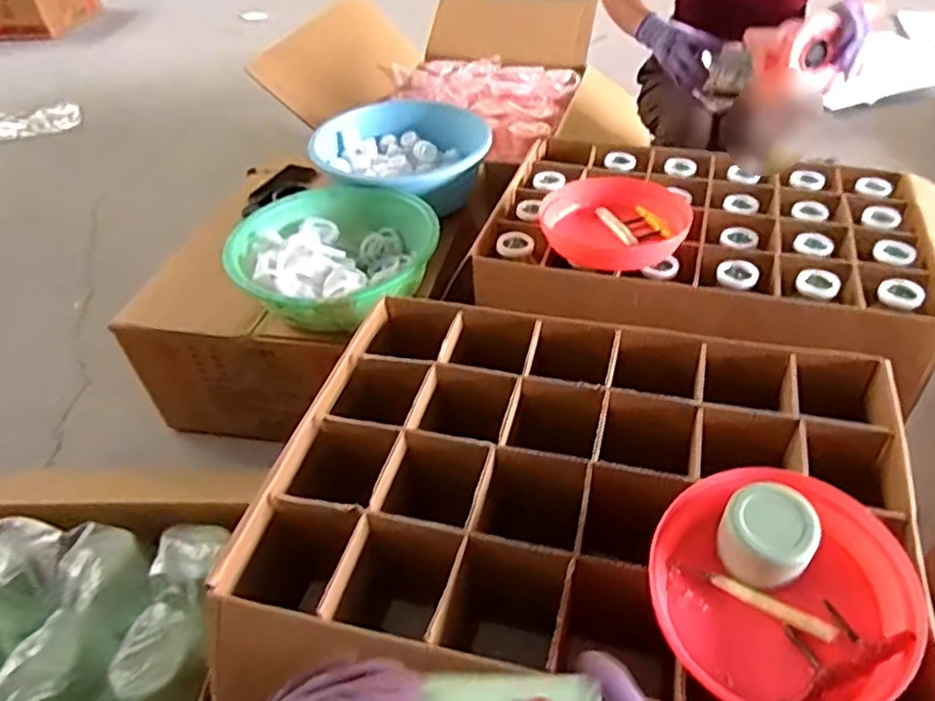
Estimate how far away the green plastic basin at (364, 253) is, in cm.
117.7
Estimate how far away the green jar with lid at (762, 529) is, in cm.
63.7
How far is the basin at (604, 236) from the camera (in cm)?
110.4
